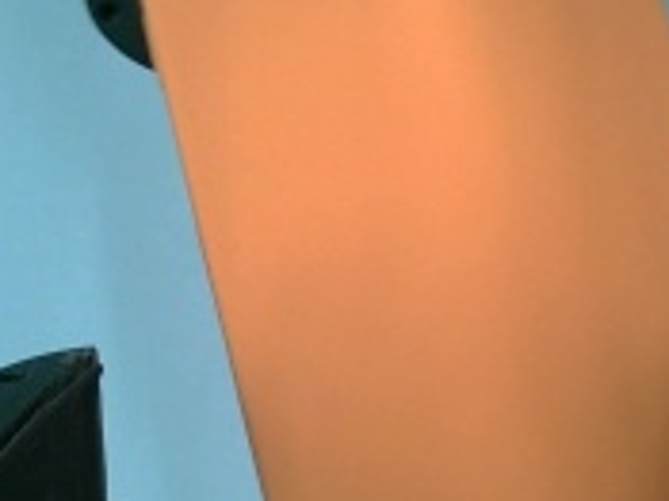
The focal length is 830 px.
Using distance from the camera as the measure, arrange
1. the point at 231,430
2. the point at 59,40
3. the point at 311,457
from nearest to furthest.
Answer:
1. the point at 311,457
2. the point at 231,430
3. the point at 59,40

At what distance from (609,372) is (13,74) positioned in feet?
0.500

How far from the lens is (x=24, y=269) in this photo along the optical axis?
18.6 centimetres

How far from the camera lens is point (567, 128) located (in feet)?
0.405

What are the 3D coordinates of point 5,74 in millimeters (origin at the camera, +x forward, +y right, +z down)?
(199, -76, -40)

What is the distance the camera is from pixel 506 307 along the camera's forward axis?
119mm

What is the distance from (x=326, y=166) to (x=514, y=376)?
4.1 cm

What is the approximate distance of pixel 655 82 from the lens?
12.5 centimetres

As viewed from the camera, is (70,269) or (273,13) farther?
(70,269)

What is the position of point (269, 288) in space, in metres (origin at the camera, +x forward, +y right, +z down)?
(0.119, -0.009, 0.006)

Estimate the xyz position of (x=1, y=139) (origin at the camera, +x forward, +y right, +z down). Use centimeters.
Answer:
(19.5, -7.6, -2.5)

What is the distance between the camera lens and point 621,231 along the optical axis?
12.1 centimetres

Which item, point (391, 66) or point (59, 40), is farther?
point (59, 40)

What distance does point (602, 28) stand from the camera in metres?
0.126

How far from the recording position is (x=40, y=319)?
0.598 ft

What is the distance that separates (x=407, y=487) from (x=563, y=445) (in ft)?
0.076

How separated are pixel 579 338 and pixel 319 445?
1.59 inches

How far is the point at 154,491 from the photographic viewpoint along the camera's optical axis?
171 mm

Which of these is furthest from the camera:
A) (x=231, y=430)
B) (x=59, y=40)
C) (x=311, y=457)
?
(x=59, y=40)

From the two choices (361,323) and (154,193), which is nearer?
(361,323)

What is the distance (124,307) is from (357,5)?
0.090m

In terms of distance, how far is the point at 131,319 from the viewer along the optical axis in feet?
0.597
